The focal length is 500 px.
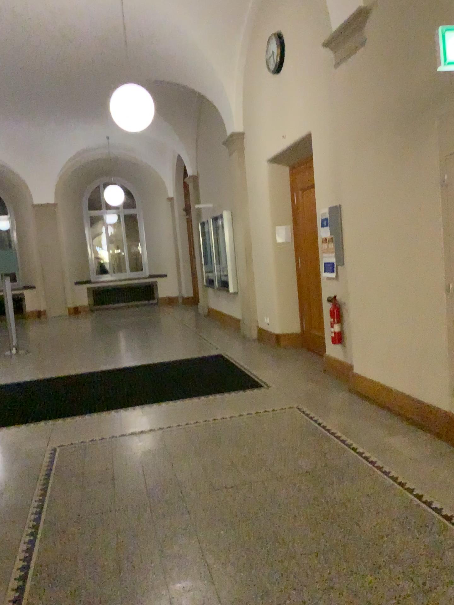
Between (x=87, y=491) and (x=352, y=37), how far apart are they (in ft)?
13.2

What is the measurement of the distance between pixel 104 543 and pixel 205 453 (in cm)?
116

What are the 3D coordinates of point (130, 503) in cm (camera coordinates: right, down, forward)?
(-56, 122, 295)

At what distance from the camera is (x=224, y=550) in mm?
2418

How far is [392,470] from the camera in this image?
123 inches

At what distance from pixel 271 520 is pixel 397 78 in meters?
3.11

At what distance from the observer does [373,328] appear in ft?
14.5

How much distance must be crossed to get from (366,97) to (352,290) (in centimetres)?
168

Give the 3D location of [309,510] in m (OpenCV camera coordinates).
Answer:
(0.45, 1.16, 2.71)

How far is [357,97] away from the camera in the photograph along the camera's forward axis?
13.9 ft

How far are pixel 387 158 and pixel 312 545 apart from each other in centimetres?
283

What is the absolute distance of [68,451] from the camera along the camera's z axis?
382 centimetres

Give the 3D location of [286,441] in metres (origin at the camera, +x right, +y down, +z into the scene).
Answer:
(0.44, 1.08, 3.72)

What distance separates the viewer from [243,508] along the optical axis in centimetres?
280

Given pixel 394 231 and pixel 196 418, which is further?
pixel 196 418

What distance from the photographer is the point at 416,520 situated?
2.56m

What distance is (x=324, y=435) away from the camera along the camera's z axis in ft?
12.4

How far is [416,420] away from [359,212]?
181 cm

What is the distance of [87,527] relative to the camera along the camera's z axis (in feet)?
8.97
